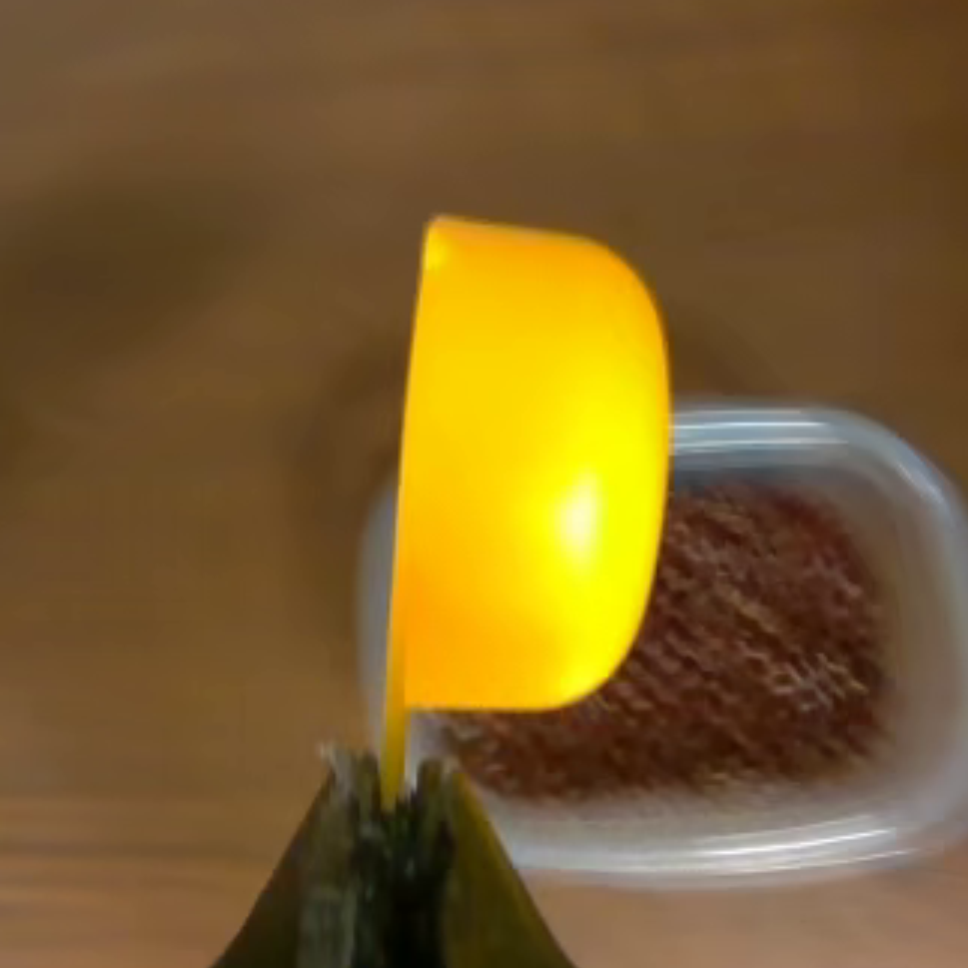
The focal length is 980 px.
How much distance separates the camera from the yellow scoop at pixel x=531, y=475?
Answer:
10.1 cm
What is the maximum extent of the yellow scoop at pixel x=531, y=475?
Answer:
5.5 cm
